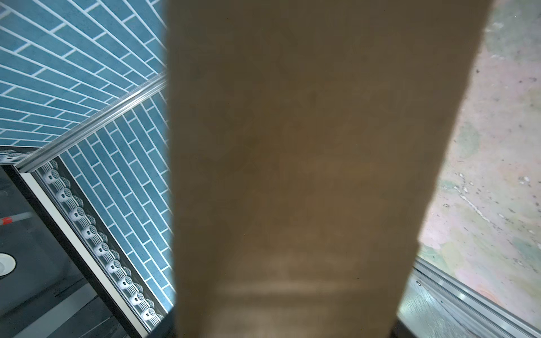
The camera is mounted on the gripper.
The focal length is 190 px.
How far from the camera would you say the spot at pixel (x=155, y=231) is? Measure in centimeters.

approx. 79.7 cm

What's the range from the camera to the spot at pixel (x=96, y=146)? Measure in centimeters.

approx. 76.3 cm

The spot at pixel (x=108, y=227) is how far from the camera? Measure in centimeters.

approx. 79.2 cm

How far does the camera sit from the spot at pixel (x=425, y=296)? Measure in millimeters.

approx. 407 mm

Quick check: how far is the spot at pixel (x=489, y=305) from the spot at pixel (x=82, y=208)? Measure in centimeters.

approx. 120.1 cm

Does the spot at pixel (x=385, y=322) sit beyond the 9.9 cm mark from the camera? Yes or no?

no

